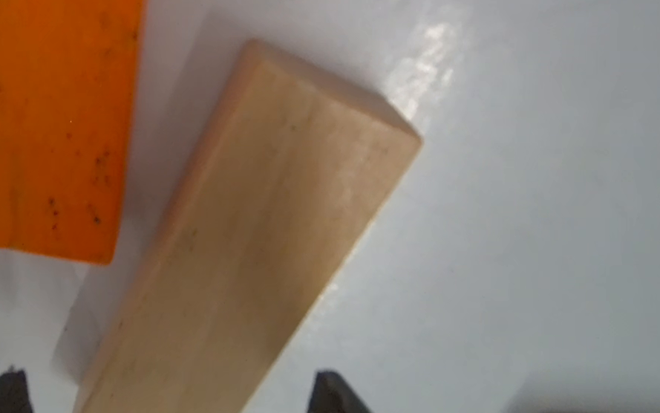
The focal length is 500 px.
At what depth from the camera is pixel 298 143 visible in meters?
0.08

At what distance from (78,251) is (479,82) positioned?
77 millimetres

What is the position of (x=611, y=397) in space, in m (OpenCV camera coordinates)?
(0.058, 0.037, 0.144)

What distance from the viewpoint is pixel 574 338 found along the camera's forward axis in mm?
133

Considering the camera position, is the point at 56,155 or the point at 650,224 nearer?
the point at 56,155

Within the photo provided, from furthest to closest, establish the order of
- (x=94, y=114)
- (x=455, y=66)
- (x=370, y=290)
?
(x=370, y=290), (x=455, y=66), (x=94, y=114)

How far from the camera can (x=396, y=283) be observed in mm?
118

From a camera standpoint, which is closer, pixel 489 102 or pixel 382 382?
pixel 489 102

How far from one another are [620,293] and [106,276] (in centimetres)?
10.6

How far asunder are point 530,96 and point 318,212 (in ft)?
0.14

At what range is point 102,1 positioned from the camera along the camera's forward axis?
0.204 feet

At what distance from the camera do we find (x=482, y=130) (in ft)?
0.34

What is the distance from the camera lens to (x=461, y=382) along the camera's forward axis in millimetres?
135

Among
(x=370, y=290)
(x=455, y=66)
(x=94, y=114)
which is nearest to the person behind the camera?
(x=94, y=114)

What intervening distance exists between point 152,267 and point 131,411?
0.111 ft

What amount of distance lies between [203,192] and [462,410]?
0.289 ft

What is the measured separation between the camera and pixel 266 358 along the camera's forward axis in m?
0.10

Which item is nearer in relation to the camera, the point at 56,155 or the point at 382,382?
the point at 56,155

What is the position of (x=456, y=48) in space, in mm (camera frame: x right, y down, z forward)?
(20, -26, 94)

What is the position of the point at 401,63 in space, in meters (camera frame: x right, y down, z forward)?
(0.012, -0.024, 0.093)

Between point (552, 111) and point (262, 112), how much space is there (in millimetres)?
55

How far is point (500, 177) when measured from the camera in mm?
109

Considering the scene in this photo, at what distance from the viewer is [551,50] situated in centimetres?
9.8
